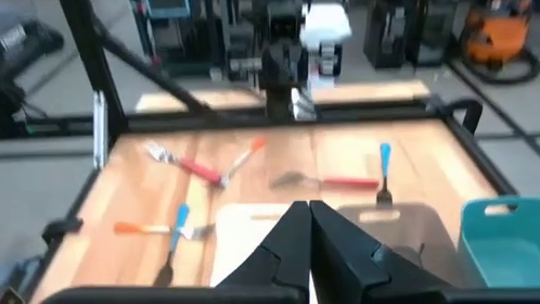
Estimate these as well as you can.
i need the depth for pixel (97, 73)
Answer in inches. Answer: It's about 27.0 inches away.
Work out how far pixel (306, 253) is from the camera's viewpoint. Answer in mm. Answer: I'd estimate 71 millimeters.
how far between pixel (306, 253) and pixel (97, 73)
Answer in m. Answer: roughly 0.727 meters
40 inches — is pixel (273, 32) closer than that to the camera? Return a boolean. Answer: true
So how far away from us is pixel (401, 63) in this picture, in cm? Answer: Estimated at 292.8 centimeters.
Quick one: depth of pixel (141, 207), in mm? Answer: The camera is 601 millimeters from pixel (141, 207).
